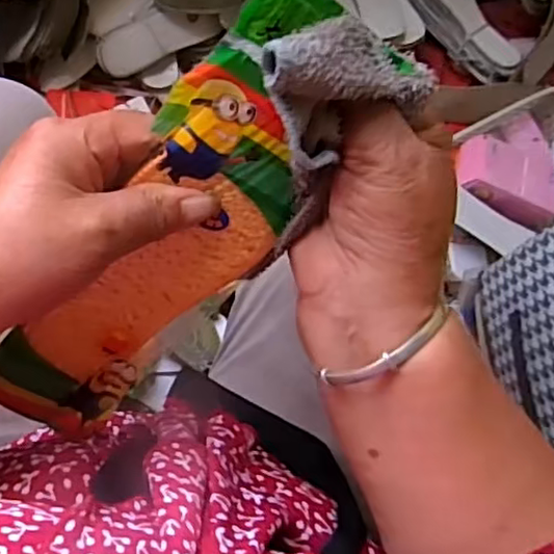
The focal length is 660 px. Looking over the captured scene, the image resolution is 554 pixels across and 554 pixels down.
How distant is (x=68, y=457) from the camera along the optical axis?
0.309m

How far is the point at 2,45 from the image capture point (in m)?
0.804

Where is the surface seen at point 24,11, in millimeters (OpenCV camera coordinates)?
(-328, -345, 794)

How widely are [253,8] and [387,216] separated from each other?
0.094 m

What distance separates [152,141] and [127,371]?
12.3 cm

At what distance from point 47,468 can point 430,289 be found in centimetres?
19.0

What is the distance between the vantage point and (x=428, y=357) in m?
0.282

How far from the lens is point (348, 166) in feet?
0.896

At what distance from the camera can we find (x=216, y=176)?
0.895 ft

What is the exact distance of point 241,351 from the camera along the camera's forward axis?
49.7cm

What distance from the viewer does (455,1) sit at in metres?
1.013

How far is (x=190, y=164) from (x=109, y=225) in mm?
47

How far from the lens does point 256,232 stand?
29.3 centimetres

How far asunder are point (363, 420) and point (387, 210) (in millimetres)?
95

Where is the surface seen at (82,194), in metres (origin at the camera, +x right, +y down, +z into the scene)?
(-0.074, -0.031, 0.238)

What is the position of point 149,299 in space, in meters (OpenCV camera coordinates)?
(-0.060, 0.010, 0.298)

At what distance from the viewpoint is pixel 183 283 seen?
0.976 feet
